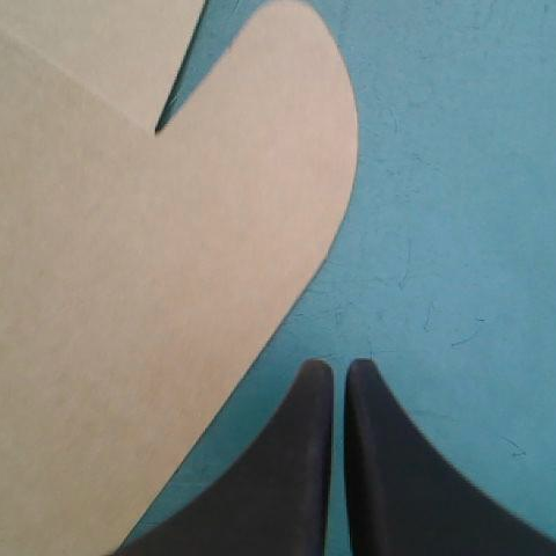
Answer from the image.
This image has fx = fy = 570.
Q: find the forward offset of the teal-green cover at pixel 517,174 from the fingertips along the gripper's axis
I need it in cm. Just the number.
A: 19.3
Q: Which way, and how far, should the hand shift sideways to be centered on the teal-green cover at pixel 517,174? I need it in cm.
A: right by 9.6
